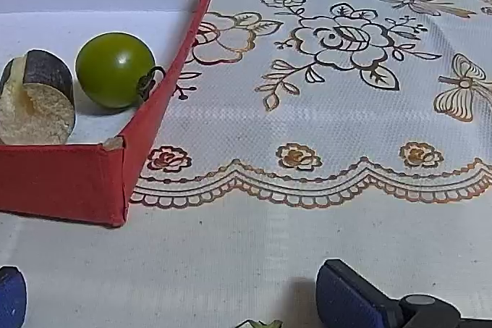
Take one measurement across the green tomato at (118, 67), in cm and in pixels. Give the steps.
True size: about 3.4 cm
Edge pixels: (89, 97), (144, 42)
Apparent size = sqrt((144 - 89)^2 + (97 - 42)^2) = 78 px
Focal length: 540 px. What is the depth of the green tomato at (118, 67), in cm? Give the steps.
Depth = focal length * true size / apparent size = 540 * 3.4 / 78 = 23.5 cm
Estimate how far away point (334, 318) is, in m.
0.123
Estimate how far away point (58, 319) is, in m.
0.157
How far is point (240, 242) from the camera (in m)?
0.179
